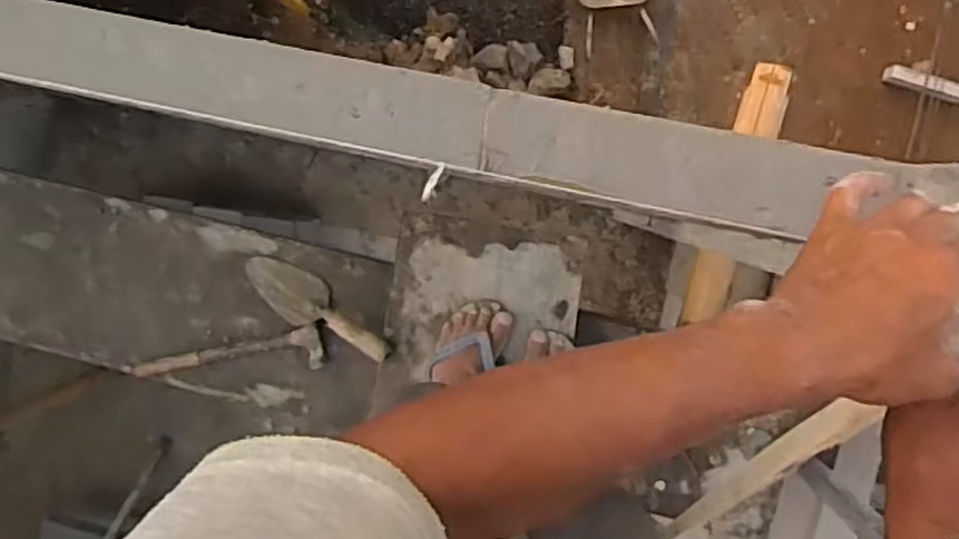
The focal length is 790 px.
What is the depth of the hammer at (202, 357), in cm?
138.3
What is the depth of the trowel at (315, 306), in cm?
133.7
